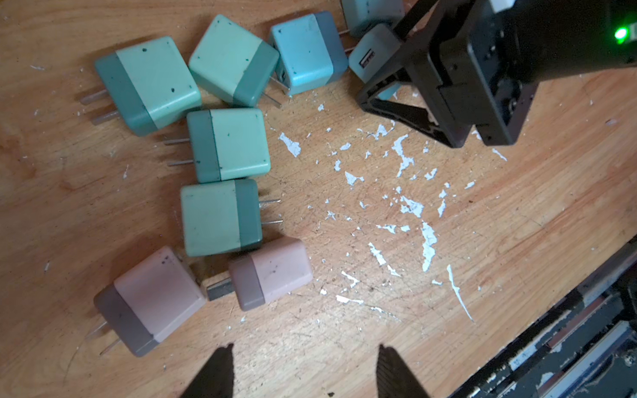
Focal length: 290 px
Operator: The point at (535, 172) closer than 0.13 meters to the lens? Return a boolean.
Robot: False
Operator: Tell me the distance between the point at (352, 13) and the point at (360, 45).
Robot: 0.034 meters.
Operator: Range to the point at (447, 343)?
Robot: 0.250 meters.
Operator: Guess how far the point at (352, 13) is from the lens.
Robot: 0.223 meters.
